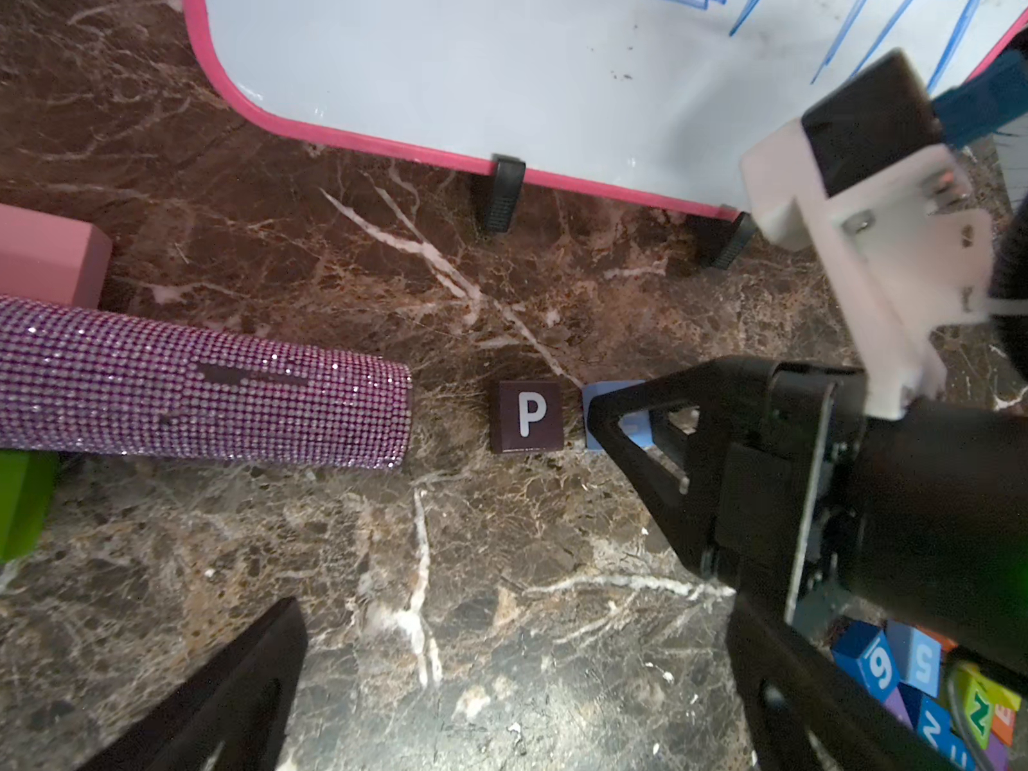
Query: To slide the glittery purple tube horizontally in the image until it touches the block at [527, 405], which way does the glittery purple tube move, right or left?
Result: Right.
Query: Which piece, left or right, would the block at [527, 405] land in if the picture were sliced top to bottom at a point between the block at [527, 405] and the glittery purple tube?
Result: Right.
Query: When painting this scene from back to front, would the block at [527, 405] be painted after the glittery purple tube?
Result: No.
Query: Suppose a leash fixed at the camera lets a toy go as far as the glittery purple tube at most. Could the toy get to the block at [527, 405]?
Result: No.
